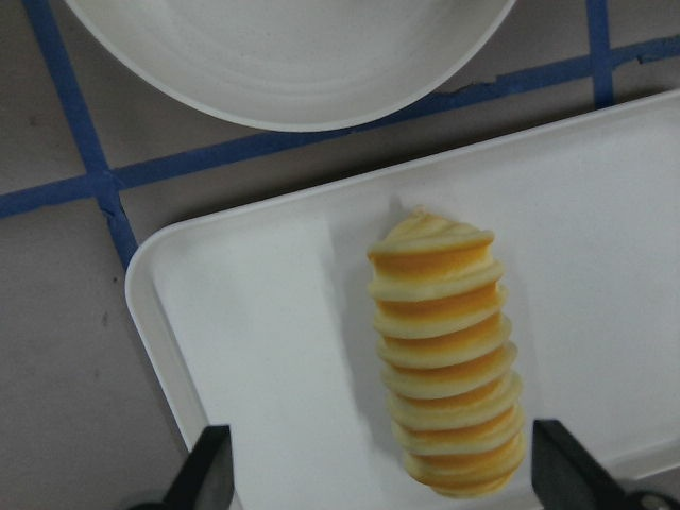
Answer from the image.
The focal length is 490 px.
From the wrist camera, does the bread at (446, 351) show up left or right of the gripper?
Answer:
right
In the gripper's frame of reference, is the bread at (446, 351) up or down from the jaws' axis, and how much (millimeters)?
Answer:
up: 10
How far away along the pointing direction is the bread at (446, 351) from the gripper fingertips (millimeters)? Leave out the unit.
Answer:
56
